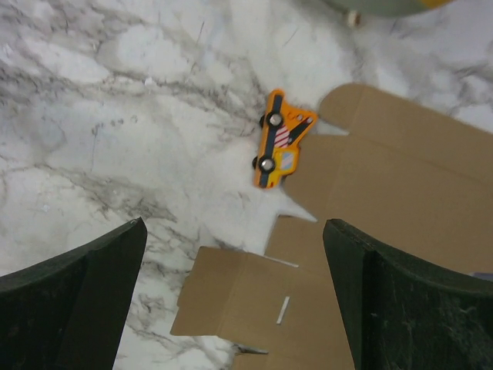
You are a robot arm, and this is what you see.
If the image were mirrored left to right before planning, on which side, right or left, would the cardboard at 408,177 appear? Answer: left
If the image were mirrored left to right before planning, on which side, left or right, would the cardboard at 408,177 appear? Answer: left
